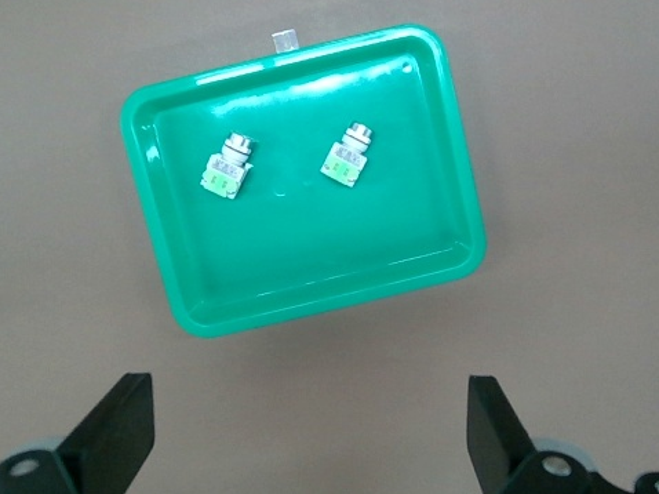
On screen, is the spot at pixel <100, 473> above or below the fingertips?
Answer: below
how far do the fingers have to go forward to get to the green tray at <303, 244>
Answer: 16.1 inches
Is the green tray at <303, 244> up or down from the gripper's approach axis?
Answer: down
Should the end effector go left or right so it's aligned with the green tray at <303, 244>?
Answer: left
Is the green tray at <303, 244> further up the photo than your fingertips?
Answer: yes
